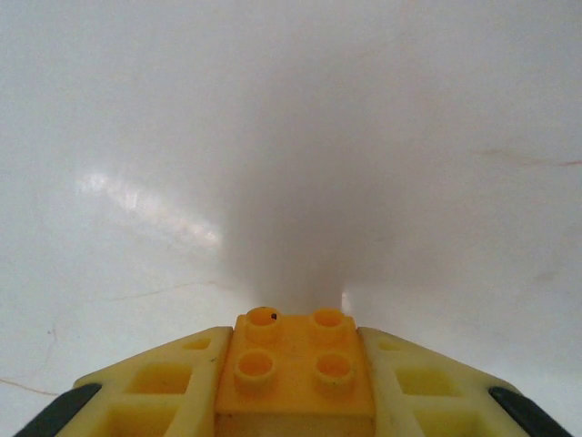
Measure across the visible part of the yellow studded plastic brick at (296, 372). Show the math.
Real span ≈ 2.8 cm
Edge pixels: (223, 372), (366, 372)
Span in pixels = 366 − 223 = 143 px
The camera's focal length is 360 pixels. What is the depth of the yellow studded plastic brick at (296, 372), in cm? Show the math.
Distance from the camera = focal length × real span / span in pixels = 360 × 2.8 / 143 = 7.0 cm
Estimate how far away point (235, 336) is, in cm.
8.5
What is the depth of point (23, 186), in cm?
10.9
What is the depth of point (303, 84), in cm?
9.4
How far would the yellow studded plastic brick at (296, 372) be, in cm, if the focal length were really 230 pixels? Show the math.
Distance from the camera = focal length × real span / span in pixels = 230 × 2.8 / 143 = 4.5 cm
